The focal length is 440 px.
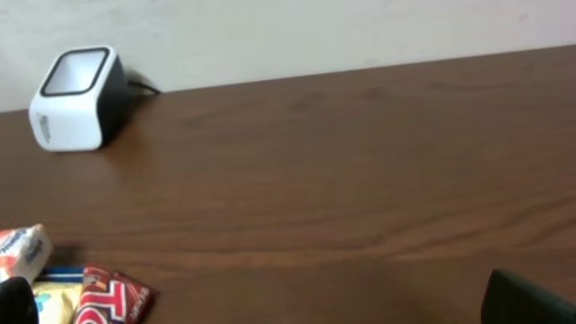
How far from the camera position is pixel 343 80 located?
1.885ft

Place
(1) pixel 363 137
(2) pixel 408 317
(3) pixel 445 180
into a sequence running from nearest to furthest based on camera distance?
(2) pixel 408 317, (3) pixel 445 180, (1) pixel 363 137

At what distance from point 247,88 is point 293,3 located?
12.2 centimetres

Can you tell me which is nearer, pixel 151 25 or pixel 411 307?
pixel 411 307

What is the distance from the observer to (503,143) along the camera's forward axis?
0.422m

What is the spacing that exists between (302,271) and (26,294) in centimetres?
24.1

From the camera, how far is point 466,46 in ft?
1.912

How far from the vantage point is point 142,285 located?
0.984ft

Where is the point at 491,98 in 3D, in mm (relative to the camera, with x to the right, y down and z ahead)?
(220, -70, 496)

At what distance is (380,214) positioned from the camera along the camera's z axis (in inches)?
13.98

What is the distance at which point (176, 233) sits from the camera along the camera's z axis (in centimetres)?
35.8

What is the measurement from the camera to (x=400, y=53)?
585mm

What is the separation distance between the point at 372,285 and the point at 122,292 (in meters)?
0.165

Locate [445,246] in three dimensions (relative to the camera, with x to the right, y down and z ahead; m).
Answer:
(0.111, 0.059, 0.322)

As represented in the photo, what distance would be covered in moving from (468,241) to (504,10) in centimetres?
36.7

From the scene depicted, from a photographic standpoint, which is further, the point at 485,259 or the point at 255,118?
the point at 255,118

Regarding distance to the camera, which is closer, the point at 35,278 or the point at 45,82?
the point at 35,278

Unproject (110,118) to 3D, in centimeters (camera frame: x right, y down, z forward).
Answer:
(-20.8, -5.1, 49.9)

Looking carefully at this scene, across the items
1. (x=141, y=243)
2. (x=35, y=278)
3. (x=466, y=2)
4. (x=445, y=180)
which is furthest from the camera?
(x=466, y=2)

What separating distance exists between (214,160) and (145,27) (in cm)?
23.2

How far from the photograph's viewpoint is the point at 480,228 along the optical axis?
13.16 inches

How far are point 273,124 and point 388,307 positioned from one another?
26.4cm

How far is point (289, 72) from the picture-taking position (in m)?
0.594
